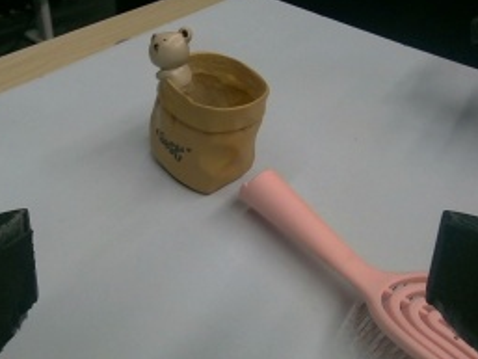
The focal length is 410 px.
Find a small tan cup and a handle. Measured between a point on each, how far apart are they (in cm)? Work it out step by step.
Small tan cup: pixel (207, 114), depth ≈ 25.7 cm
Handle: pixel (268, 192), depth ≈ 27.1 cm
Gap in the image plane ≈ 6.5 cm
Depth gap = 27.1 - 25.7 = 1.4 cm
Straight-line distance = sqrt(gap in the image plane^2 + depth gap^2) = sqrt(6.5^2 + 1.4^2) = 6.6 cm
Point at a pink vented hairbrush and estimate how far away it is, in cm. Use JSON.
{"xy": [408, 319], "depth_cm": 21.6}
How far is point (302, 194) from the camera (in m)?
0.323
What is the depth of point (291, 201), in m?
0.268
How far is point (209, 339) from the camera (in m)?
0.230
